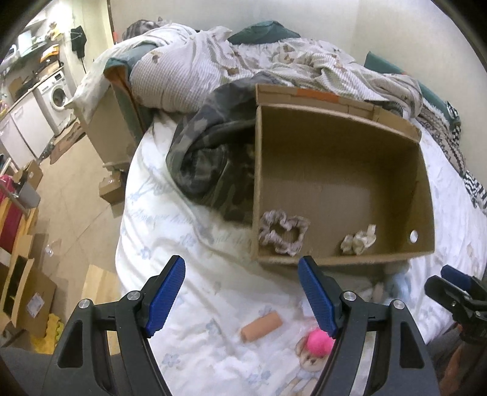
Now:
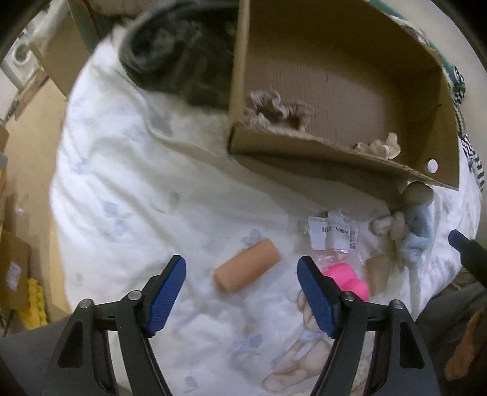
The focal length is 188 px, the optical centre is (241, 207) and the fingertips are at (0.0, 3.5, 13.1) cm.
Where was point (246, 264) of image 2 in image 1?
[260, 325]
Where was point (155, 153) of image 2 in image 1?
[204, 255]
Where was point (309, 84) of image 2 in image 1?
[307, 198]
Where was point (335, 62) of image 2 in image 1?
[329, 170]
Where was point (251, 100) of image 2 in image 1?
[266, 220]
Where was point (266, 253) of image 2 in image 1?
[274, 319]
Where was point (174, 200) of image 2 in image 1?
[217, 286]
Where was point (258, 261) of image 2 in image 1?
[268, 324]
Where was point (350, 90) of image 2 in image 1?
[340, 194]
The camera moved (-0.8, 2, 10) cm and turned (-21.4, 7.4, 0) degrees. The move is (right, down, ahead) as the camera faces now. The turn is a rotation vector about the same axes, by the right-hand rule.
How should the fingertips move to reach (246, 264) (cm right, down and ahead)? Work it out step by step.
Match in image 1: (260, 325)
Lens distortion: too large to triangulate
Depth ~ 13.7 cm
Right of the camera ~ 0.3 cm
Down from the camera ~ 4.3 cm
Offset = (right, down, depth) - fingertips = (0.3, 4.3, 13.7) - (0.0, 3.5, 13.1) = (0.3, 0.8, 0.6) cm
If I closed now, would that point be between the fingertips? maybe
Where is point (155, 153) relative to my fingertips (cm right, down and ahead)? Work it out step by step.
Match in image 1: (204, 255)
Lens distortion: too large to triangulate
Depth ~ 14.9 cm
Right of the camera ~ -7.6 cm
Down from the camera ~ -4.8 cm
Offset = (right, down, depth) - fingertips = (-7.6, -4.8, 14.9) - (0.0, 3.5, 13.1) = (-7.6, -8.3, 1.8) cm
If I closed now, would that point be between the fingertips? no
